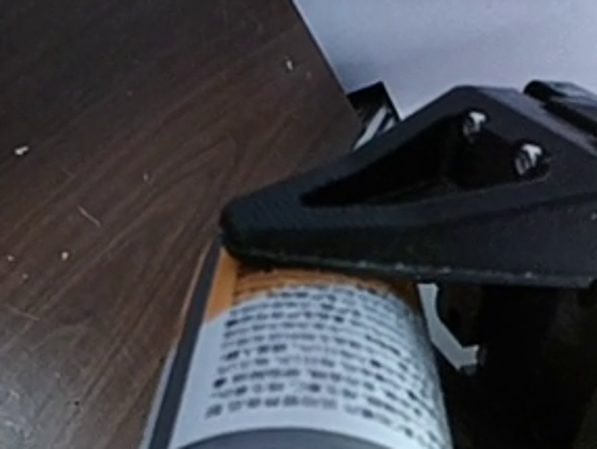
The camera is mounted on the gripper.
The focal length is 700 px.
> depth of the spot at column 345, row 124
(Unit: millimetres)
Roughly 683 millimetres from the viewpoint.
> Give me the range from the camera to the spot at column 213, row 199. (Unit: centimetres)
About 49.8 centimetres from the camera.
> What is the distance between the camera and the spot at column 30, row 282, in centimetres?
35.8 centimetres, roughly.
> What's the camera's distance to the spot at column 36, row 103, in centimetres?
38.9 centimetres from the camera.
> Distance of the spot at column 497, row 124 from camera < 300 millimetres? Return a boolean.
true
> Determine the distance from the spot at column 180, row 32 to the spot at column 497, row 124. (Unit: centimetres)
Straight line: 40.0 centimetres.
